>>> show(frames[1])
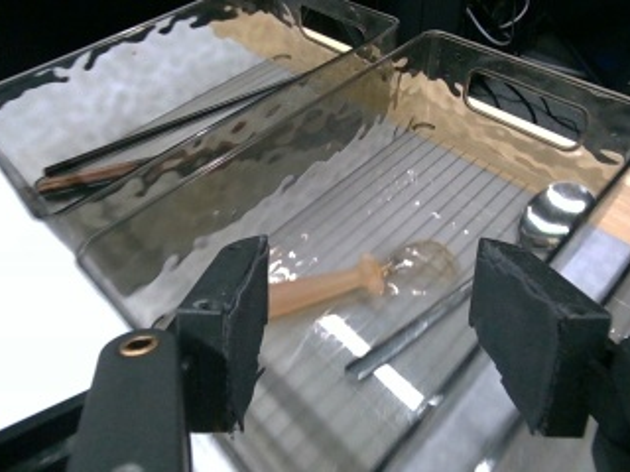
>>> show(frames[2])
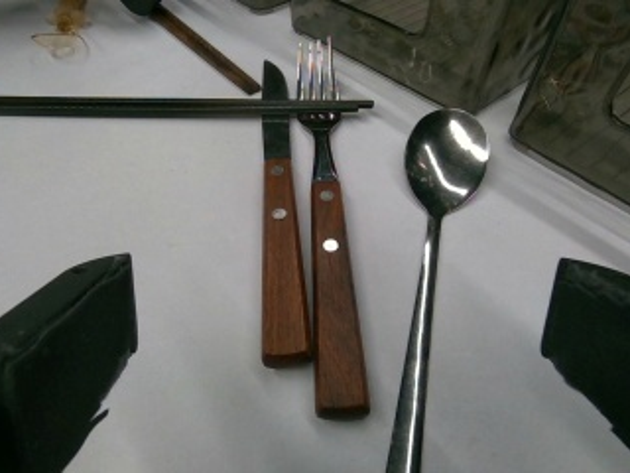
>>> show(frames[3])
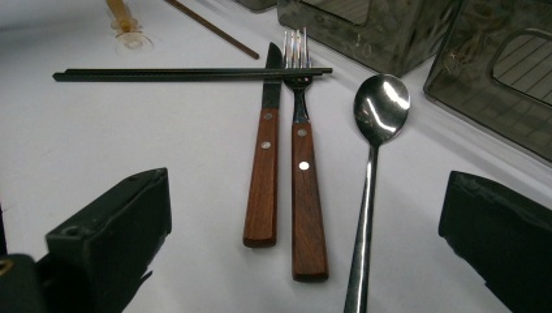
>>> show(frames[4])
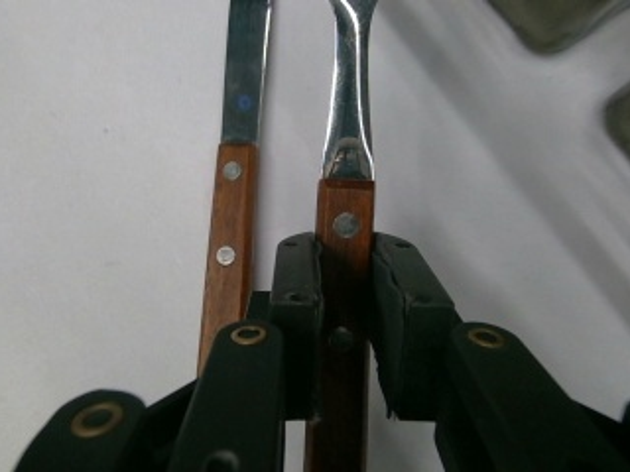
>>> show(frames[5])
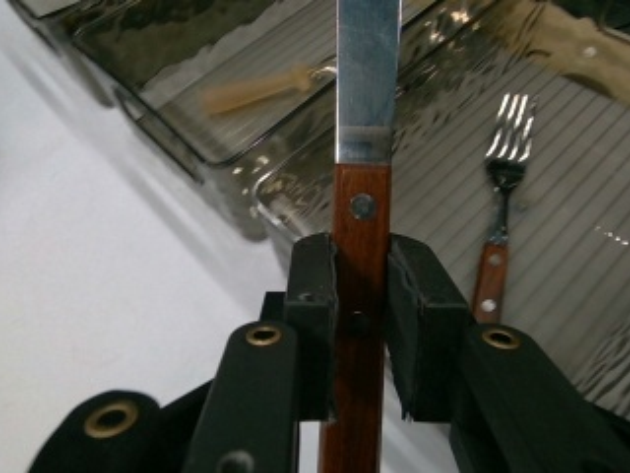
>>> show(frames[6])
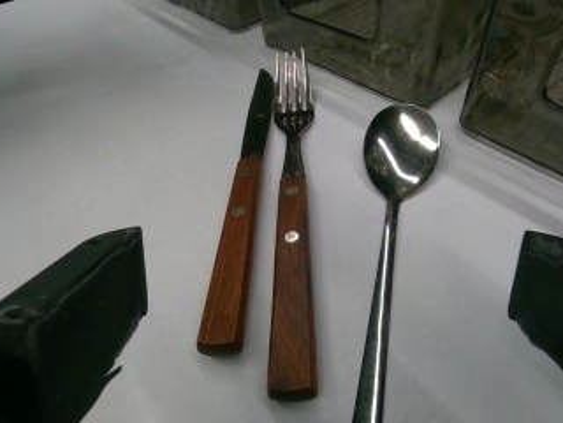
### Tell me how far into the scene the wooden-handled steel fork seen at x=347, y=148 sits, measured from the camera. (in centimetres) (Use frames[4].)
From the lens, the wooden-handled steel fork seen at x=347, y=148 is about 8.3 cm away.

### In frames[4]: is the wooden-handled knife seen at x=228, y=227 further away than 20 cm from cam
No.

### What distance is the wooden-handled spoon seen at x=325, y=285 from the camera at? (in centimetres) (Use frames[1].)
The distance from the camera to the wooden-handled spoon seen at x=325, y=285 is 24.1 cm.

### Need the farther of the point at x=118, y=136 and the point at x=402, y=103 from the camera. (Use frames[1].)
Seen from the camera, of the point at x=118, y=136 and the point at x=402, y=103 the further one is the point at x=118, y=136.

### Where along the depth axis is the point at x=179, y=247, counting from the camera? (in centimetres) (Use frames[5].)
The range from the camera to the point at x=179, y=247 is 26.4 cm.

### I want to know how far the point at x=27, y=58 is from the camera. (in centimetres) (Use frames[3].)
The point at x=27, y=58 appears at a camera distance of 28.9 cm.

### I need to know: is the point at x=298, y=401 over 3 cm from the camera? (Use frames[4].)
Yes.

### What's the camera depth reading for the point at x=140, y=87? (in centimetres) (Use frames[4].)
Measured from the camera, the point at x=140, y=87 is 15.0 cm away.

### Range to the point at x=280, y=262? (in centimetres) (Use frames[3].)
The distance from the camera to the point at x=280, y=262 is 13.6 cm.

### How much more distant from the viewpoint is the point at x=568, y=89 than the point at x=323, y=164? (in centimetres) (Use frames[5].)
The camera's distance to the point at x=568, y=89 is greater than its distance to the point at x=323, y=164 by 7.9 cm.

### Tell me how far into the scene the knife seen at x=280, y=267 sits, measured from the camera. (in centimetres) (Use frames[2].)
The camera is separated from the knife seen at x=280, y=267 by 15.5 cm.

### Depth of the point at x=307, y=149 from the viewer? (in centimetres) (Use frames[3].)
The range from the camera to the point at x=307, y=149 is 16.9 cm.

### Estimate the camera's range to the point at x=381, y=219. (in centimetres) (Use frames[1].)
Seen from the camera, the point at x=381, y=219 lies at a depth of 28.2 cm.

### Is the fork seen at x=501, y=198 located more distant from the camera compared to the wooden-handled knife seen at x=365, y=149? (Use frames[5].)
Yes.

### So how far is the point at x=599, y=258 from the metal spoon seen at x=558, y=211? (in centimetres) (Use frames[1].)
The vector from the point at x=599, y=258 to the metal spoon seen at x=558, y=211 has a length of 3.6 cm.

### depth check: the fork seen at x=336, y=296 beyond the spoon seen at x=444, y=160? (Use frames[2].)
No.

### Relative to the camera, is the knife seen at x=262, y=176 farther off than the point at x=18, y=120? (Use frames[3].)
No.

